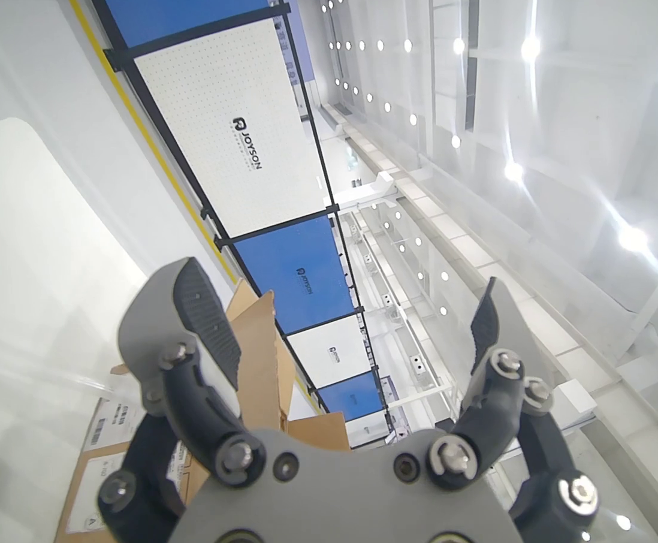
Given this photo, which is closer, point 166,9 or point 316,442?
point 316,442

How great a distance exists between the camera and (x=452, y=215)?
440.04 inches

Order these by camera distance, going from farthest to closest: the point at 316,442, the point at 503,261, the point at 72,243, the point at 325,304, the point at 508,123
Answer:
the point at 503,261, the point at 508,123, the point at 325,304, the point at 316,442, the point at 72,243

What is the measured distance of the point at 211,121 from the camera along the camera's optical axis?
2123 millimetres

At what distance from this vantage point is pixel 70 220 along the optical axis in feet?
1.408

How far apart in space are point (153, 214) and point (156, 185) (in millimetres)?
267

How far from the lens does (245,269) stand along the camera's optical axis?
9.821ft

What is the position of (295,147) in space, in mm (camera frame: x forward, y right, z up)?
(2337, -273, 1017)

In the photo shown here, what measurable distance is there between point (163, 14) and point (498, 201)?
404.28 inches

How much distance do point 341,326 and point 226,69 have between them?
2956 millimetres

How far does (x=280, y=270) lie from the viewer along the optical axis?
306.8cm

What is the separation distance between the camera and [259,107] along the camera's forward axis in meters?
2.115

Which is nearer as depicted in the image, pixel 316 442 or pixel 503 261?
pixel 316 442

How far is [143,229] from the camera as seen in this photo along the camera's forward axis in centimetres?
171.5

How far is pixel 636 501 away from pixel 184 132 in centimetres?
1079.8

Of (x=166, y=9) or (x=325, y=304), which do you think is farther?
(x=325, y=304)

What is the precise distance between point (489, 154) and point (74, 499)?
1124.5 cm

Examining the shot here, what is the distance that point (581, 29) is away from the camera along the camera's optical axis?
525.8 cm

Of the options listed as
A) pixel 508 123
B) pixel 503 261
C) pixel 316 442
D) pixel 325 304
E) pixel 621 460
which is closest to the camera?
pixel 316 442

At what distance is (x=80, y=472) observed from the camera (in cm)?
32.7

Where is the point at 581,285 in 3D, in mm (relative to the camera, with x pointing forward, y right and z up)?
(7397, 7068, -409)

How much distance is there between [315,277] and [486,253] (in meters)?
8.793

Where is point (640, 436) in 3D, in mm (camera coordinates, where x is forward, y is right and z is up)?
(5355, 6866, -3696)
